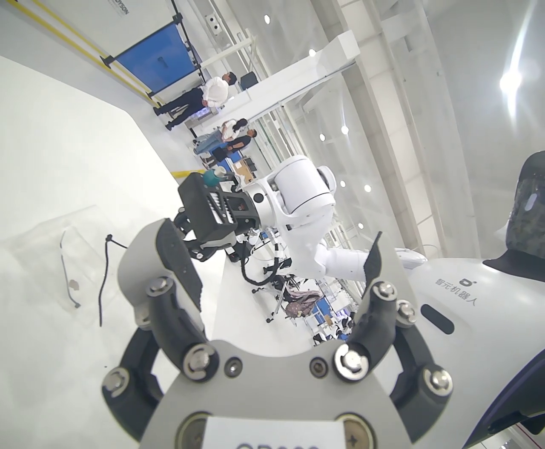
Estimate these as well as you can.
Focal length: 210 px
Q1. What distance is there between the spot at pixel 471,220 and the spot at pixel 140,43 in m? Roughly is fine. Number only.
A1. 5.6

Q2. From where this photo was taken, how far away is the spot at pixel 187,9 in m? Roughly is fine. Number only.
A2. 4.0

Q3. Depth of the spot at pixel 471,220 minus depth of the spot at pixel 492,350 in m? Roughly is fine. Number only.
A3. 3.1

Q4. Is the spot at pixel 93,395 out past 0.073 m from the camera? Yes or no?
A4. yes

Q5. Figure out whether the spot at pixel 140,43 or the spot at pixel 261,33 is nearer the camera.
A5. spot at pixel 140,43

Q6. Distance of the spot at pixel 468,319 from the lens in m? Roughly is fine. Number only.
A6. 0.3

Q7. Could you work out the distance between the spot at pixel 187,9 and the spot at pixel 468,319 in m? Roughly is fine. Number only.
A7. 6.4

